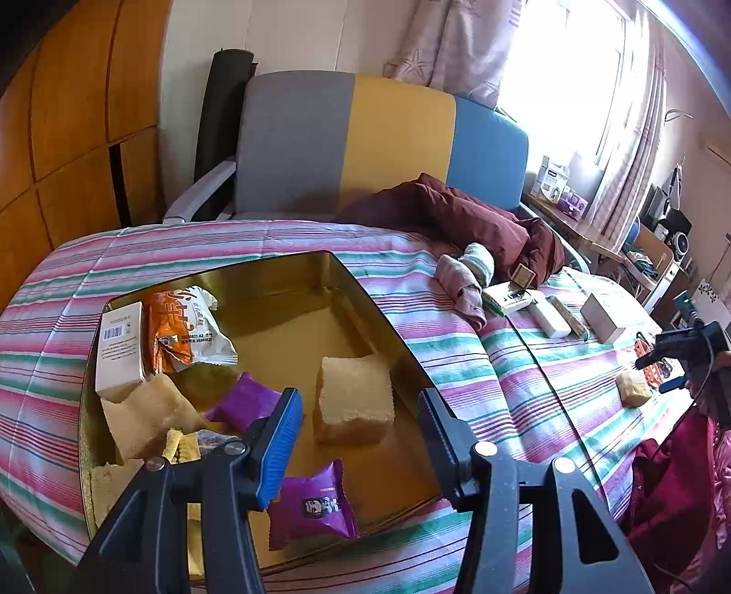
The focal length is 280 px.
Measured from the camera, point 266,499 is 6.5 cm away.
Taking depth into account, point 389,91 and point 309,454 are 100.1 cm apart.
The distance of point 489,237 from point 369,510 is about 43.4 cm.
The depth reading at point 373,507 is 17.6 cm.
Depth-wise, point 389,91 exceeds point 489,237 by 26.9 cm.
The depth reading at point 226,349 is 22.4 cm.
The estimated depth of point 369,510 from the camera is 17.4 cm.
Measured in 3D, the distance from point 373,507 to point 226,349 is 17.7 cm.
